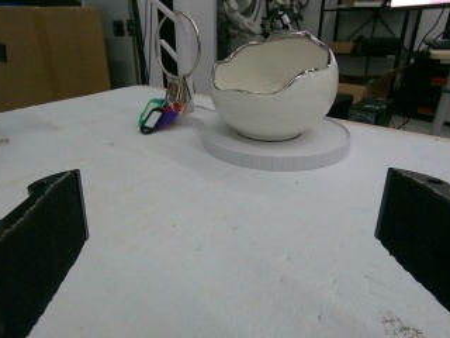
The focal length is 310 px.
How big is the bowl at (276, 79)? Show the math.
Real size ≈ 12.2 cm
Edges: (217, 109), (336, 67)
Apparent size = √((336 − 217)² + (109 − 67)²) = 126 px
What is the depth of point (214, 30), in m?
2.542
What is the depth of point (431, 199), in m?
0.072
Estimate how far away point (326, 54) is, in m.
0.307
